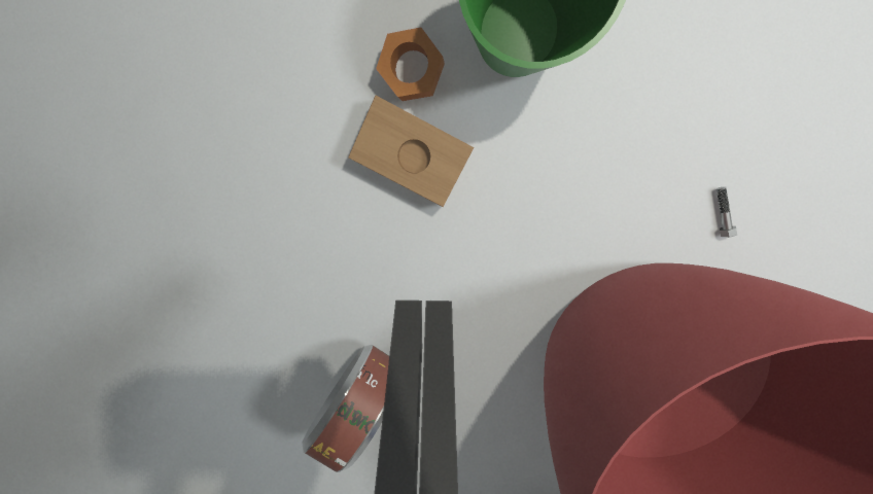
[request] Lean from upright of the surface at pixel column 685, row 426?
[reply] 90°
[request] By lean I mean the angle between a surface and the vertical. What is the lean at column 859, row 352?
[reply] 6°
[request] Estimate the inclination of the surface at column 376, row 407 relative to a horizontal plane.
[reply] 47°
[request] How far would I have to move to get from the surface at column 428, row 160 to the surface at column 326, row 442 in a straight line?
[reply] 198 mm
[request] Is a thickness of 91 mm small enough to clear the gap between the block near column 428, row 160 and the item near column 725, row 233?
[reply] yes
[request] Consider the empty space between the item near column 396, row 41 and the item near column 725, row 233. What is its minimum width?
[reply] 209 mm
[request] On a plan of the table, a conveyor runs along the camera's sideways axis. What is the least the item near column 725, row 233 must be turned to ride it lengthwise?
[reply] 72°
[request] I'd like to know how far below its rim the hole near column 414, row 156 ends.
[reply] 7 mm
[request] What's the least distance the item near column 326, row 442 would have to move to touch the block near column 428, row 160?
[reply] 117 mm
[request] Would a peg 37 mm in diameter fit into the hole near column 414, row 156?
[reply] no
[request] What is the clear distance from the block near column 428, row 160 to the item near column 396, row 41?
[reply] 6 mm
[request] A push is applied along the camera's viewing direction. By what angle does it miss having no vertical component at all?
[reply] 76°
